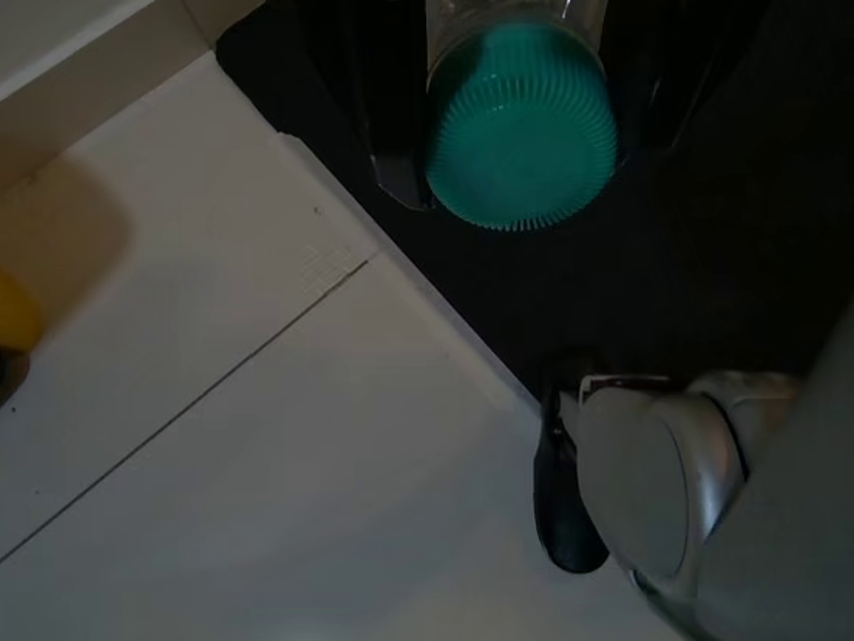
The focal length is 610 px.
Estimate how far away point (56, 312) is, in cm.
57.9
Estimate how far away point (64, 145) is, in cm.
62.6
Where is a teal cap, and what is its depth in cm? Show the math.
Position in the image: (522, 150)
Edges: (521, 22), (521, 229)
Size in pixels = 229 − 22 = 207 px
Physical size ≈ 2.9 cm
Distance from the camera = focal length × physical size ÷ size in pixels = 610 × 2.9 ÷ 207 = 8.5 cm
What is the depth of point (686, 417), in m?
0.224
